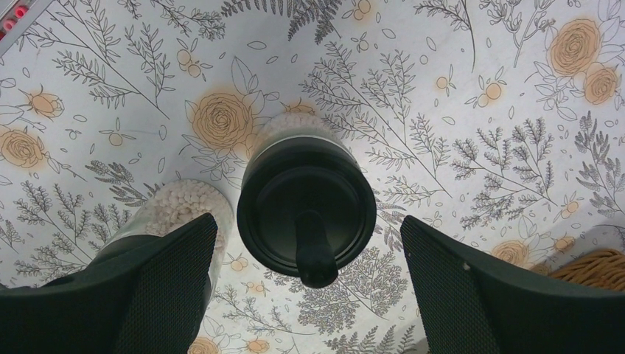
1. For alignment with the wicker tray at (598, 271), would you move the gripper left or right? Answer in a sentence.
The lateral correction needed for the wicker tray at (598, 271) is to the right.
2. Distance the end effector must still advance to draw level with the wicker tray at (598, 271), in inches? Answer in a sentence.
For the fingertips to be even with the wicker tray at (598, 271), the arm must advance 1.5 inches.
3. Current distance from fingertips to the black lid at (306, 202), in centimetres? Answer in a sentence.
The separation between the fingertips and the black lid at (306, 202) measures 1.9 centimetres.
